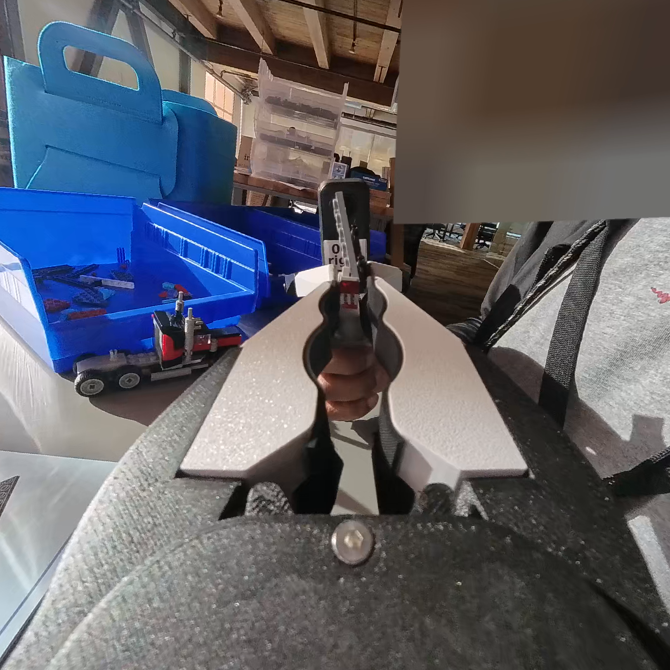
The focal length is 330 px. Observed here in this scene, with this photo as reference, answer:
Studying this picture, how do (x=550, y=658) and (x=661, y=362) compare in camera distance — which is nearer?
(x=550, y=658)

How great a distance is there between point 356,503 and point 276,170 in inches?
70.82

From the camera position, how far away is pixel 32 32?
12.506 ft

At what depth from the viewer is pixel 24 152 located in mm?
589

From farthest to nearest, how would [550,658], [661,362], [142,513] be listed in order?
[661,362], [142,513], [550,658]

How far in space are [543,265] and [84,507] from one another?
1.112ft

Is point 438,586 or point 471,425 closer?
point 438,586

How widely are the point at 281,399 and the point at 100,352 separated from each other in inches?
11.36

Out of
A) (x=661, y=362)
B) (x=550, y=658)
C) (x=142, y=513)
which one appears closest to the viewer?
(x=550, y=658)

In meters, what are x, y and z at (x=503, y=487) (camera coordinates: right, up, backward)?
(0.031, -0.028, -0.061)

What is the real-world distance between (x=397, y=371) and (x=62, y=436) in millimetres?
257

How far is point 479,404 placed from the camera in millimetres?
77

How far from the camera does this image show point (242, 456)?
6.9 cm

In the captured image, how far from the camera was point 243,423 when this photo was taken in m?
0.075

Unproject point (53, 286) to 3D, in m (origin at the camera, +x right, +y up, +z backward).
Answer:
(-0.348, 0.063, -0.432)

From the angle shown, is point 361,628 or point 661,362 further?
point 661,362

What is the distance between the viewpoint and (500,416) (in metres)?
0.074

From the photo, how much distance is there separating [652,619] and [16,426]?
32.7 centimetres

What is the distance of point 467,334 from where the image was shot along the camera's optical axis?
348 mm

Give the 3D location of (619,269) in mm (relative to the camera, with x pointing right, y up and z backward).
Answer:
(177, 41, -195)

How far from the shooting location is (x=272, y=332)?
102 millimetres

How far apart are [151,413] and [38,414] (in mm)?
71

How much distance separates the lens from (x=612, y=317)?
0.189 m
